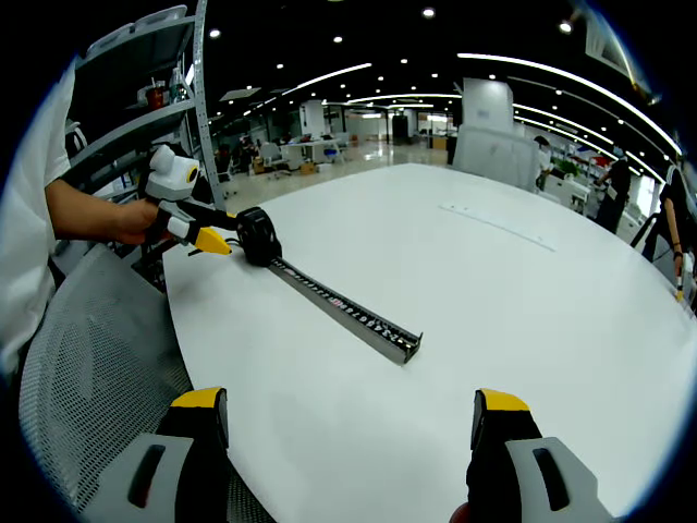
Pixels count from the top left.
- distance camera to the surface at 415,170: 88.6 centimetres
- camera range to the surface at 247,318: 26.3 centimetres
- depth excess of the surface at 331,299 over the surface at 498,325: 6.4 centimetres
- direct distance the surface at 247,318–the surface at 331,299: 10.9 centimetres
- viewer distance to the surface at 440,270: 30.1 centimetres
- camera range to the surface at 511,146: 75.2 centimetres
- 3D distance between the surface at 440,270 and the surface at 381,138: 625.3 centimetres
